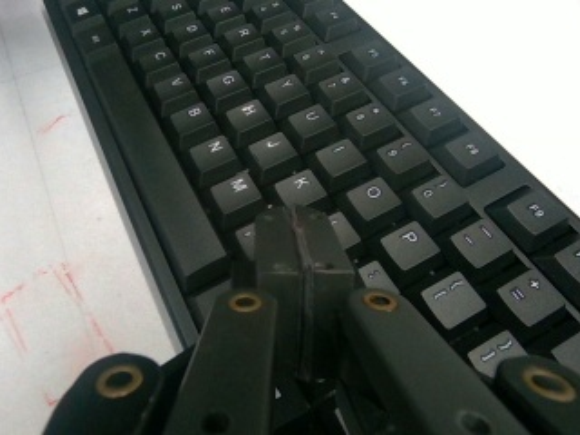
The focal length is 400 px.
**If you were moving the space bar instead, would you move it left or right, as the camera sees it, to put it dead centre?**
Right.

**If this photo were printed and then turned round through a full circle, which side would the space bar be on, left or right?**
Left.

